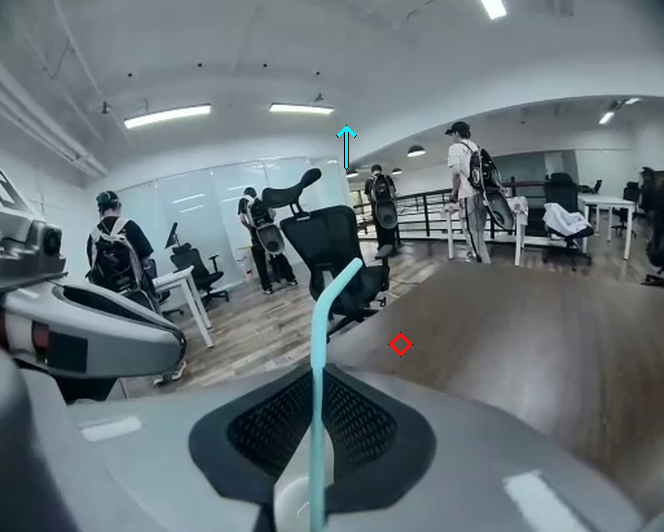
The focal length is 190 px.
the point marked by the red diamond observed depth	0.28 metres.
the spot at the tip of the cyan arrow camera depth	4.09 metres.
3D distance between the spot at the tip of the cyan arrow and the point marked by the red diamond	5.11 metres.
